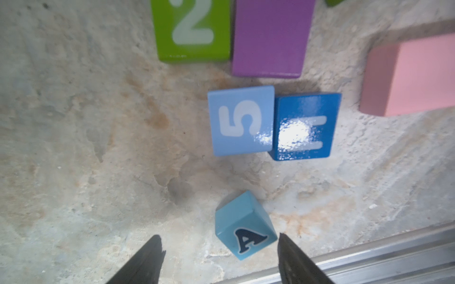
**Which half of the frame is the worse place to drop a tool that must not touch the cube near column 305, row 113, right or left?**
right

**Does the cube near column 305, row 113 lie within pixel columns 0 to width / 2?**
no

